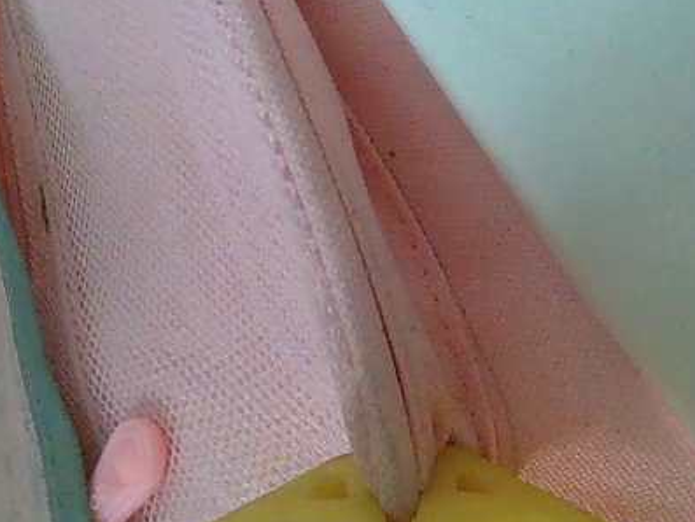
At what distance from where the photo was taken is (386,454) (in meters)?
0.080

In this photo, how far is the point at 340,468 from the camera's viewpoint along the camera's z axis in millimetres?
86

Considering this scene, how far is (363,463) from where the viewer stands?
81 mm

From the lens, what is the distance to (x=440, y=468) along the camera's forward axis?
8.5 centimetres

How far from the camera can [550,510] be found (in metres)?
0.074
